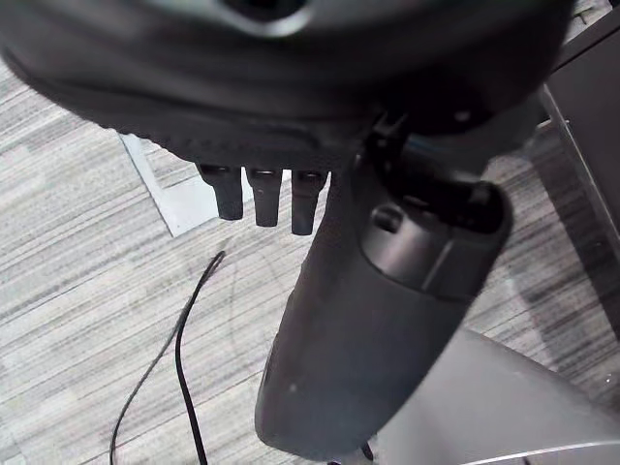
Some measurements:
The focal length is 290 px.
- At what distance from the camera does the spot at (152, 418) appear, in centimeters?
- ~62.2 cm
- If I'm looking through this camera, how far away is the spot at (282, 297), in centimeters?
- ~62.5 cm
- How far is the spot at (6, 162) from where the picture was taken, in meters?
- ~0.609 m
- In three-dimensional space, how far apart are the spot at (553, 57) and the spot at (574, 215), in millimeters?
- ~786 mm
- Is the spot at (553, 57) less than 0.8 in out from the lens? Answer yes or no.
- No
